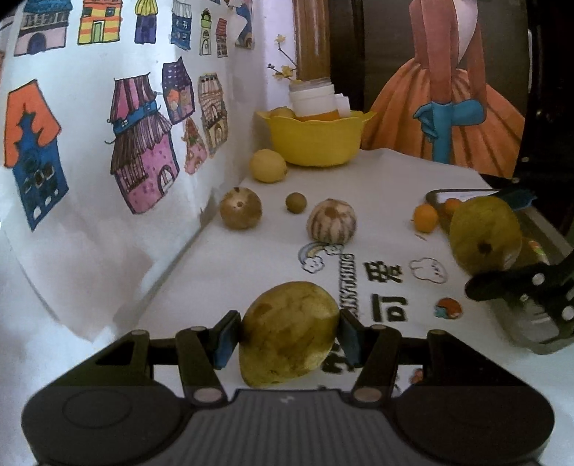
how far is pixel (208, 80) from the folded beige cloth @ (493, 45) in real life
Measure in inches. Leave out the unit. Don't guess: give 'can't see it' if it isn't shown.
can't see it
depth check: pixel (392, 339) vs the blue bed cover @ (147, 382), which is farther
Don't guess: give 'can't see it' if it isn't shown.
can't see it
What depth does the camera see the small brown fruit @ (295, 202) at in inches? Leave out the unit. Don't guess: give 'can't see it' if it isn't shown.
13.6
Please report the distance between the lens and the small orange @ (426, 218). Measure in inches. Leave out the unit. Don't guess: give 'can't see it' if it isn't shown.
11.6
